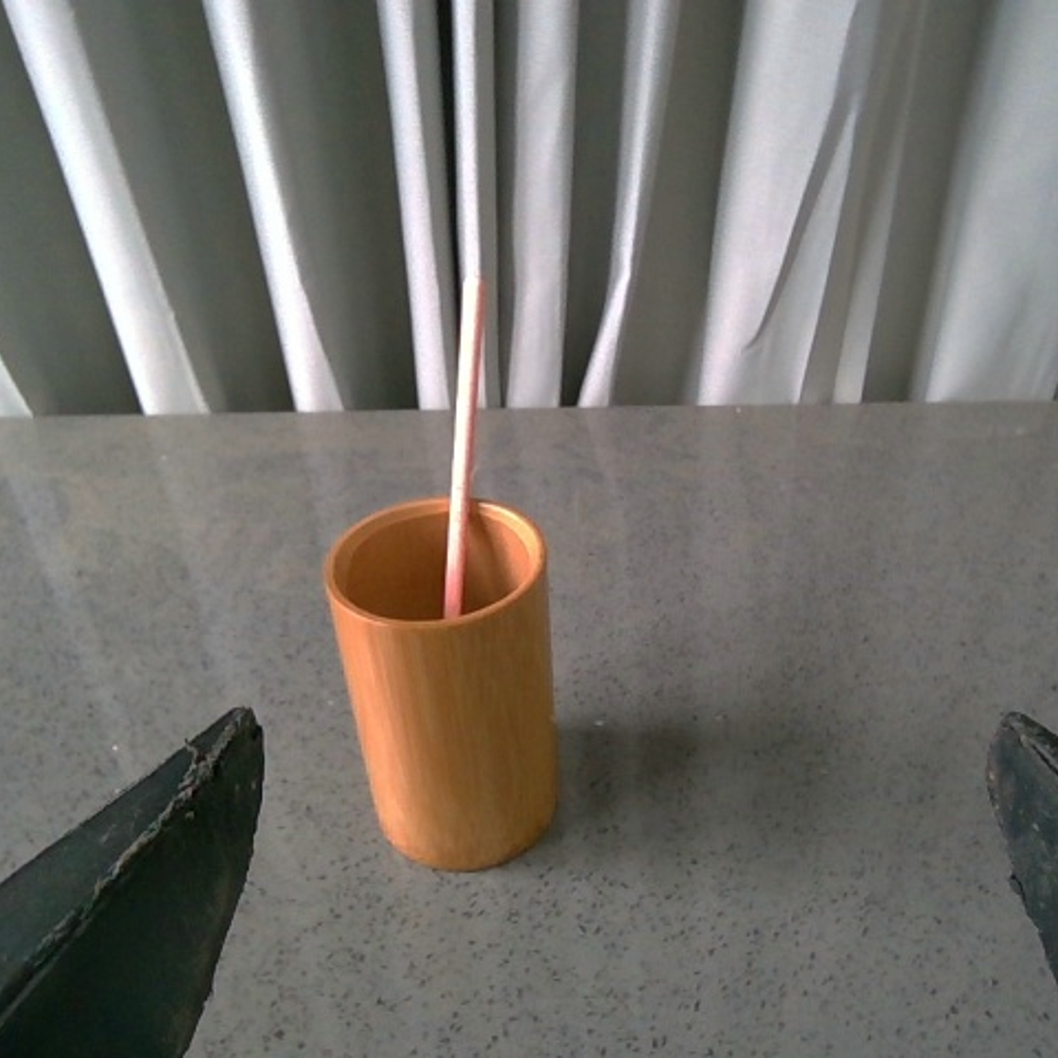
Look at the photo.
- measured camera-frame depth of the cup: 0.303 meters.
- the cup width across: 0.075 meters.
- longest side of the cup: 0.150 meters.
